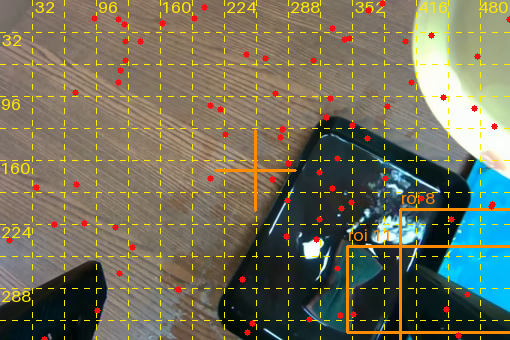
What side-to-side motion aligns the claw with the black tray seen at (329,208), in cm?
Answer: right 9.4
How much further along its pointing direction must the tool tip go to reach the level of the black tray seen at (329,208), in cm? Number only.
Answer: 25.0
